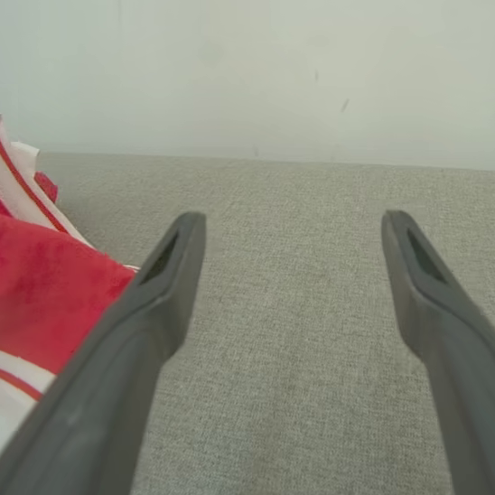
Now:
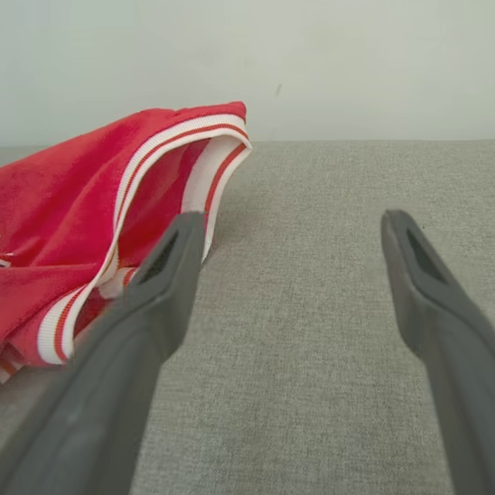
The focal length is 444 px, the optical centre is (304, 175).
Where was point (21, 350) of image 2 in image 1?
hidden
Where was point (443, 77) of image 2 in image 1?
out of view
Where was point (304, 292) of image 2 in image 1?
[394, 349]
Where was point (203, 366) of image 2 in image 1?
[287, 432]
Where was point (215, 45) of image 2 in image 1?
[280, 59]
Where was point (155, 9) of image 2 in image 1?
[222, 21]
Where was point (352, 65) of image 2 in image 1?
[423, 85]
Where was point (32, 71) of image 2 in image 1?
[95, 78]
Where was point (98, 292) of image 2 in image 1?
hidden
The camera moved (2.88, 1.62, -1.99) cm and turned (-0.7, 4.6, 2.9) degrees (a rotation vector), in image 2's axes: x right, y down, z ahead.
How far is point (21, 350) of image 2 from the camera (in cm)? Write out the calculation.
Match in image 1: hidden, so can't triangulate
Estimated depth ≈ 17.6 cm
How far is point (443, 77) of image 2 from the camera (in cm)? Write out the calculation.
Match in image 1: out of view, so can't triangulate
Estimated depth ≈ 49.4 cm
